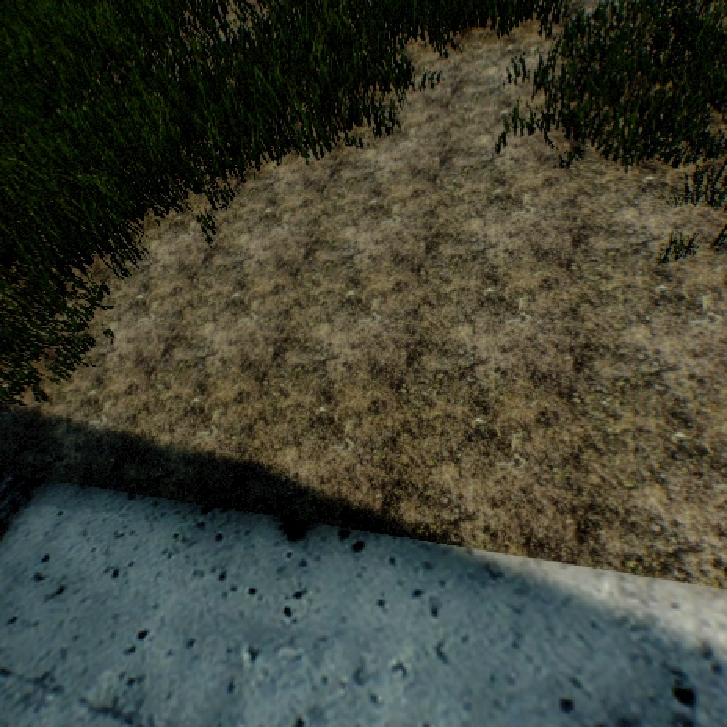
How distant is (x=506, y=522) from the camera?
2.72 m

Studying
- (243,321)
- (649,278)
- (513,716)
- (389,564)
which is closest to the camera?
(513,716)

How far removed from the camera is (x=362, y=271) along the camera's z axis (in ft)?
12.9

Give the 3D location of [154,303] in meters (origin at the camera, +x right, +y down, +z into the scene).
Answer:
(-1.87, -0.53, 4.30)

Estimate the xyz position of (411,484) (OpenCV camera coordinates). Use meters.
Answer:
(0.26, 0.71, 2.93)

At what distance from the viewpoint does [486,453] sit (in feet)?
9.68

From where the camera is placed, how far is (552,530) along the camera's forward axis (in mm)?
2658

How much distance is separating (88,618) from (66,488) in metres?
1.13

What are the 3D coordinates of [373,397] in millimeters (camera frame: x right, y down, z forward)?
(51, 224, 3307)

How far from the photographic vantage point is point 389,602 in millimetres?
2506

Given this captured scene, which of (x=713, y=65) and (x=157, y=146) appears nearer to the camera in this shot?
(x=713, y=65)

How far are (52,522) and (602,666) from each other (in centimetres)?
328

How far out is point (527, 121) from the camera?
4.46 metres

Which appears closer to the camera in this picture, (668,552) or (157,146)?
(668,552)

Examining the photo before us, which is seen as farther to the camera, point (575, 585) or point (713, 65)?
point (713, 65)

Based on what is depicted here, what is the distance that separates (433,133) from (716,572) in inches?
153

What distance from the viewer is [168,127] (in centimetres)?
536

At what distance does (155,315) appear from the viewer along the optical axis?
4.21 metres

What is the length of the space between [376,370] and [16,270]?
4.31 meters

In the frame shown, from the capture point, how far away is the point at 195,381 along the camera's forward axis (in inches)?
146

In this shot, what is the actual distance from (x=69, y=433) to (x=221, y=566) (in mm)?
1861

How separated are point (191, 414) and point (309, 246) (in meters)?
1.71

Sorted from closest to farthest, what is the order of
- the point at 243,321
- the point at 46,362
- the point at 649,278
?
1. the point at 649,278
2. the point at 243,321
3. the point at 46,362
